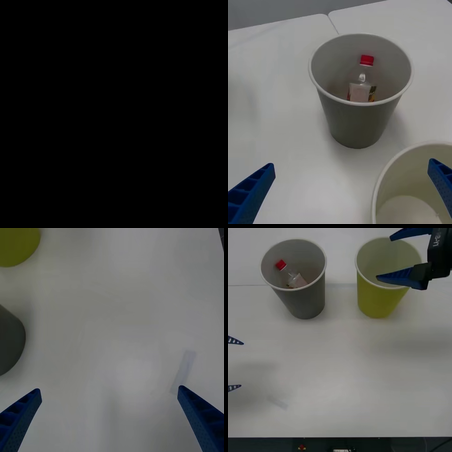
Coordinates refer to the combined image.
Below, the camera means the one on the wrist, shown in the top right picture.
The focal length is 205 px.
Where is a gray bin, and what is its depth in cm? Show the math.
Position in the image: (357, 124)
Endpoints: (311, 63), (394, 108)
Size in pixels = √((394 - 311)² + (108 - 63)²) = 94 px
Real size ≈ 18.7 cm
Distance = focal length × real size / size in pixels = 205 × 18.7 / 94 = 40.8 cm
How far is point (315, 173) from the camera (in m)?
0.50
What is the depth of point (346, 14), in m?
0.92
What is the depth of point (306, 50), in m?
0.77
